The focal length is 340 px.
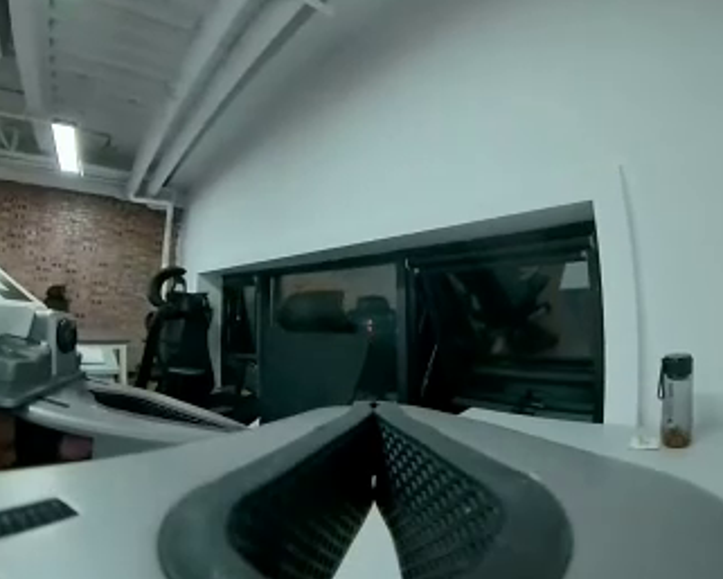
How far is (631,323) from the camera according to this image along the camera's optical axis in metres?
0.723

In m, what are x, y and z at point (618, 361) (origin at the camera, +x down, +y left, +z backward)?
(0.202, -0.647, -0.745)

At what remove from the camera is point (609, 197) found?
758 millimetres

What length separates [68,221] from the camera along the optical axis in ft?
10.938

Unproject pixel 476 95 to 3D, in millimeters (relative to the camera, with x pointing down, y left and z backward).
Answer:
(-692, -416, -1065)

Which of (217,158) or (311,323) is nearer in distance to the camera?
(311,323)

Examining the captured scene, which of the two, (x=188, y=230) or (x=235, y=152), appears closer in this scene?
(x=235, y=152)

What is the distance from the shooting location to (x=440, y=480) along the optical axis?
0.079 m

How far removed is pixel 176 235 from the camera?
13.266 feet

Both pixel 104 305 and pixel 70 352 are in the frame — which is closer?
pixel 70 352

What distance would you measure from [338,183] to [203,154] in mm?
2351

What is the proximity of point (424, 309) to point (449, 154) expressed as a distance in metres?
0.781

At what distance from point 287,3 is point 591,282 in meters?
1.721

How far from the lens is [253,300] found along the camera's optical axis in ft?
9.960

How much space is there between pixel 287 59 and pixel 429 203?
154.5cm

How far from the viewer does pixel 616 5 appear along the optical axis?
2.171 feet

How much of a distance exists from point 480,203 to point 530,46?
1.918ft

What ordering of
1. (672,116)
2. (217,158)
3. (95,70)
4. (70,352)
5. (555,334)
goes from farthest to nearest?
(217,158)
(95,70)
(555,334)
(672,116)
(70,352)

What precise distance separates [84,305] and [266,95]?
3271mm

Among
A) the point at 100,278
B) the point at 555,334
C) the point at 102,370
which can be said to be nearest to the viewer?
the point at 555,334

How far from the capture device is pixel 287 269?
2552 mm

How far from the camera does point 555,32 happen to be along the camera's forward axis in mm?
824

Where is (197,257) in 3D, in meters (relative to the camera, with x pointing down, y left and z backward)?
(-0.300, 1.734, -3.403)
